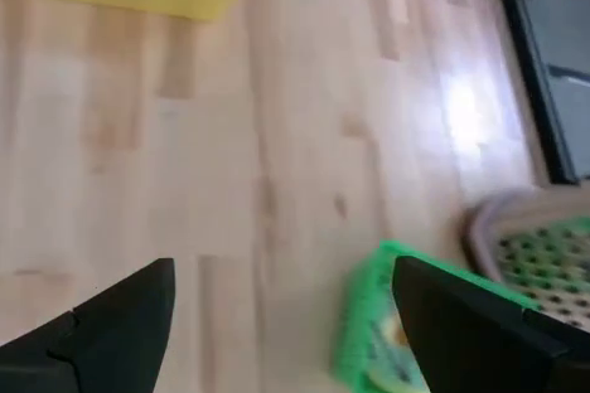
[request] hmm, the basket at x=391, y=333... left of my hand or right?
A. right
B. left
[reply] A.
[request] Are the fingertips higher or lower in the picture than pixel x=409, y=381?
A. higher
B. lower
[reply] A.
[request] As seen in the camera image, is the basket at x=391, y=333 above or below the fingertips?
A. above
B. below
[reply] B.
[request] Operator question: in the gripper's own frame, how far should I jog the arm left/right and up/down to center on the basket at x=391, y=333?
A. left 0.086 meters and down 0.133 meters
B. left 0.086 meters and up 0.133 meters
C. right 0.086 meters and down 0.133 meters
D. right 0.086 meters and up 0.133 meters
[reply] C.
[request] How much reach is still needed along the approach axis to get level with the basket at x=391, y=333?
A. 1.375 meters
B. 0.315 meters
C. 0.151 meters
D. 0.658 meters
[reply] C.
